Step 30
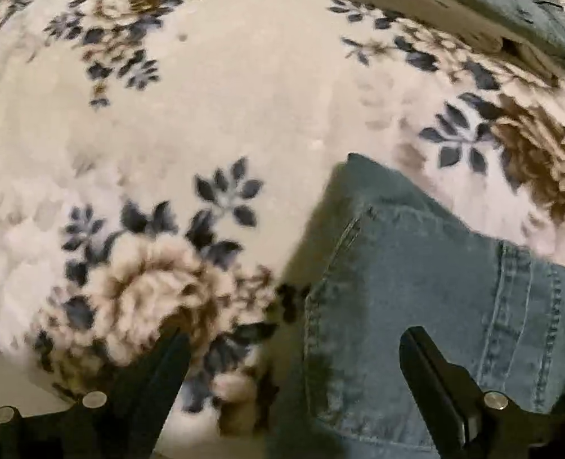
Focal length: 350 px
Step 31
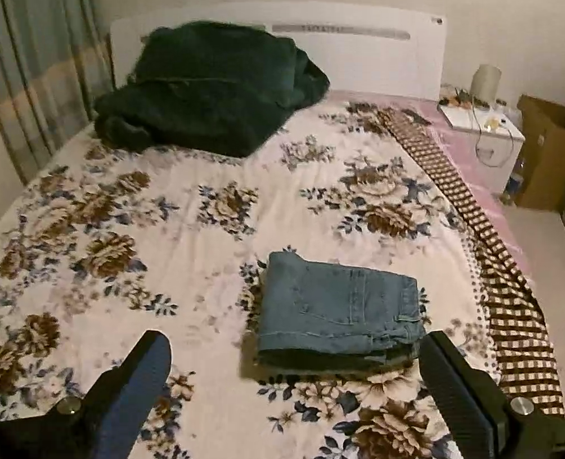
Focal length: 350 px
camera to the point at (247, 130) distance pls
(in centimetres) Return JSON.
{"value_cm": 118.2}

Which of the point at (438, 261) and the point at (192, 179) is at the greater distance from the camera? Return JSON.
{"value": "point at (192, 179)"}

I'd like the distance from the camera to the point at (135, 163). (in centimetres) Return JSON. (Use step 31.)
{"value_cm": 113.0}

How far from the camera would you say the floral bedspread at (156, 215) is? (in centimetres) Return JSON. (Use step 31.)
{"value_cm": 92.1}

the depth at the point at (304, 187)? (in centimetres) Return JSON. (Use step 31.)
{"value_cm": 101.4}

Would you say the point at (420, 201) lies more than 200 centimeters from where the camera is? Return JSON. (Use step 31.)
{"value": false}

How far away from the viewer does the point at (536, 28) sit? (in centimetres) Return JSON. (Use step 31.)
{"value_cm": 126.9}

